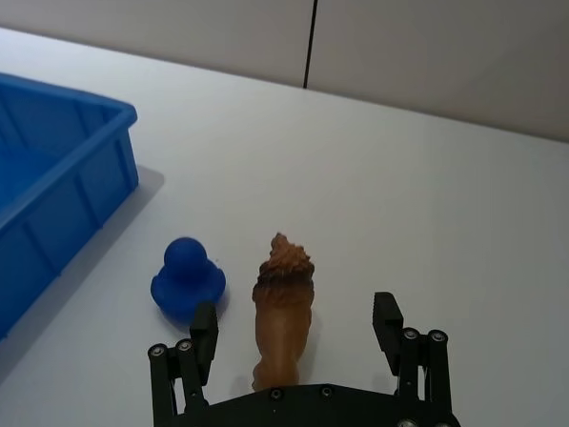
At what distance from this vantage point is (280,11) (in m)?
0.426

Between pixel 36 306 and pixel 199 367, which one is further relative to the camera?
pixel 36 306

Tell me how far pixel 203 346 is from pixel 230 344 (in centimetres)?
8.8

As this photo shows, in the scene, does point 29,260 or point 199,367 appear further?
point 29,260

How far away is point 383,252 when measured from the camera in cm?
29.8

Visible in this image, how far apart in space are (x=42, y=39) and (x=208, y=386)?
53.5cm

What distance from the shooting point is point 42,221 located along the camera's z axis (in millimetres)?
226

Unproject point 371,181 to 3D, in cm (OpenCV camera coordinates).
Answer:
(8.3, -3.0, 35.8)

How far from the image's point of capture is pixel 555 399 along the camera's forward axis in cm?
22.4

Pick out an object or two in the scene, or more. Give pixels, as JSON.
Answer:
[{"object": "reddish-brown doll", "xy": [284, 288]}]

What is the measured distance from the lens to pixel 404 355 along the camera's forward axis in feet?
0.468

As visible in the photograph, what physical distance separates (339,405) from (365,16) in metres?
0.409

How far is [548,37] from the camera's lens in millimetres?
369

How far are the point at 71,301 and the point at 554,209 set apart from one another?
1.345ft

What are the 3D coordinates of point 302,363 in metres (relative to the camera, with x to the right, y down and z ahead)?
(0.011, 0.092, 0.229)

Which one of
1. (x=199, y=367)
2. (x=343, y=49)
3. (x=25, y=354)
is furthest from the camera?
(x=343, y=49)

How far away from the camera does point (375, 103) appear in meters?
0.468

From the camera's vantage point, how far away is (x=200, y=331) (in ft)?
0.512
